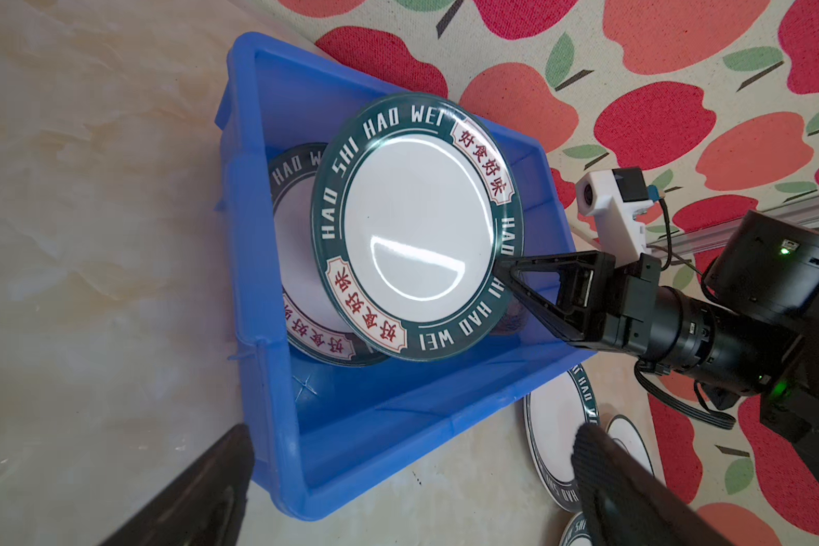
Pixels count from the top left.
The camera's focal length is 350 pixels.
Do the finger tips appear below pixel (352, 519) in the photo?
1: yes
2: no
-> 2
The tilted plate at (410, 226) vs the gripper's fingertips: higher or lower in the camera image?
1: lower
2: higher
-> 2
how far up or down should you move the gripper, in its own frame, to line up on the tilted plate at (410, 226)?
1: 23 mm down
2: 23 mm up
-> 1
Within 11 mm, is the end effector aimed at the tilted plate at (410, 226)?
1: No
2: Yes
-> 1
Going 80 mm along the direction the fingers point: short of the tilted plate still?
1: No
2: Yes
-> 2
